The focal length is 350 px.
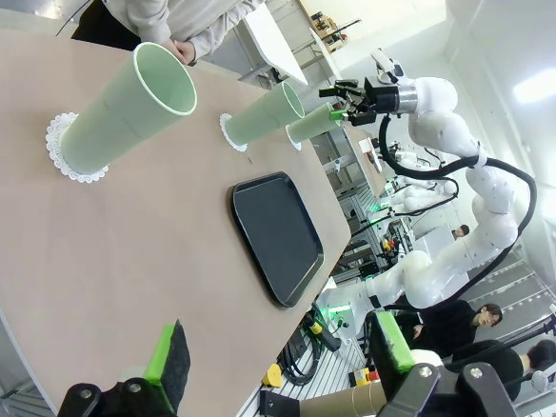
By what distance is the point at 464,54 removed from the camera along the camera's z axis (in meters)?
3.653

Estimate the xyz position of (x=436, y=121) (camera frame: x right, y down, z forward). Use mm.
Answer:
(357, -196, 705)

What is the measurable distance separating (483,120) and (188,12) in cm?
494.6

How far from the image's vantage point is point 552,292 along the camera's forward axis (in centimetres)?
360.2

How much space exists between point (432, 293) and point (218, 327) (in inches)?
31.13

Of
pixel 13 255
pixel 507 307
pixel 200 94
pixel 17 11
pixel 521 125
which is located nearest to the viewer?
pixel 13 255

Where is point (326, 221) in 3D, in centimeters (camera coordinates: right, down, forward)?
(15.4, 4.1, 109.8)

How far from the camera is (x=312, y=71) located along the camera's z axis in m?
4.108

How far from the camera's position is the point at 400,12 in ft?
13.367

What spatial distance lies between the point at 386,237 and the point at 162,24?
258.7 cm

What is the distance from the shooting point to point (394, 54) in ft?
13.037

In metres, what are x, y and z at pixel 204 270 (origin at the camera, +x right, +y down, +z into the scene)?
(-0.110, 0.093, 0.503)

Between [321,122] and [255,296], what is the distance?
2.096 ft

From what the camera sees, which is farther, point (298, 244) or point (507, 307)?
point (507, 307)

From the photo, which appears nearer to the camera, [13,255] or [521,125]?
[13,255]

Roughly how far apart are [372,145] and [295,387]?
2.495 meters

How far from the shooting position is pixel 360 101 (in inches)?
29.17

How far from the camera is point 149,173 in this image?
471mm

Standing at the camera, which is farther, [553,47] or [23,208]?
[553,47]

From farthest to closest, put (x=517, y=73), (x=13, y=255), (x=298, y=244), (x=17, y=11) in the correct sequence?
(x=517, y=73), (x=17, y=11), (x=298, y=244), (x=13, y=255)

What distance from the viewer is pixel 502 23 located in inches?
87.63

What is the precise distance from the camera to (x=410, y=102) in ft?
2.385

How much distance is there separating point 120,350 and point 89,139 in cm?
22.7
